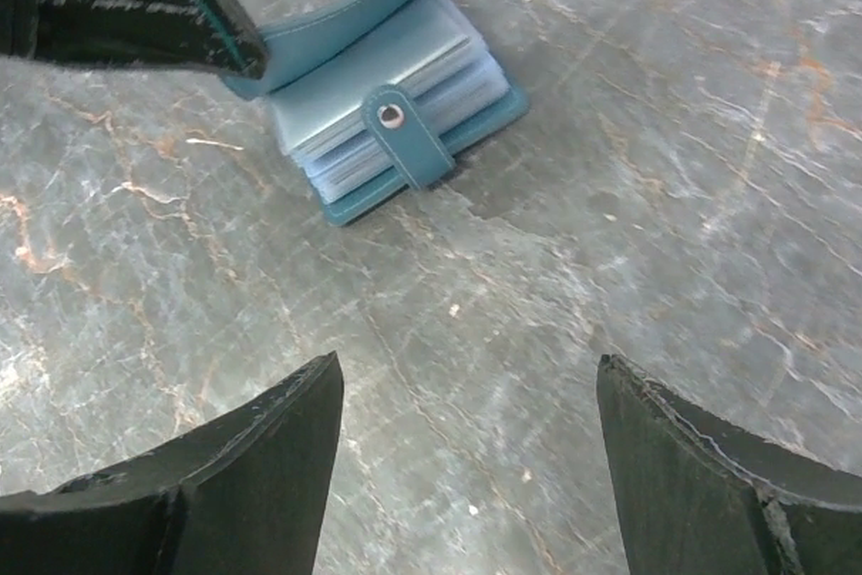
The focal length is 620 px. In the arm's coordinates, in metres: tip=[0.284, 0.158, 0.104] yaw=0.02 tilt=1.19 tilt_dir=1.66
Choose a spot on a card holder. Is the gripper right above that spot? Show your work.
Card holder: pixel (387, 90)
Spot straight below the gripper: (515, 412)
Offset right in the picture ≈ -0.042 m
Offset up in the picture ≈ 0.118 m
Picture right, in the arm's axes = (cos(yaw), sin(yaw)) = (cos(0.02), sin(0.02)) = (1.000, 0.020)
Picture up, in the arm's axes = (-sin(yaw), cos(yaw)) = (-0.020, 1.000)
Move = offset right × picture right + offset up × picture up = -0.042 × (1.000, 0.020) + 0.118 × (-0.020, 1.000) = (-0.044, 0.117) m
Target = tip + move = (0.284, 0.158) + (-0.044, 0.117) = (0.240, 0.275) m
Length of the move = √((-0.044)² + 0.117²) = 0.125 m
Lined up (within 0.02 m)? 0.125 ≥ 0.02, so no
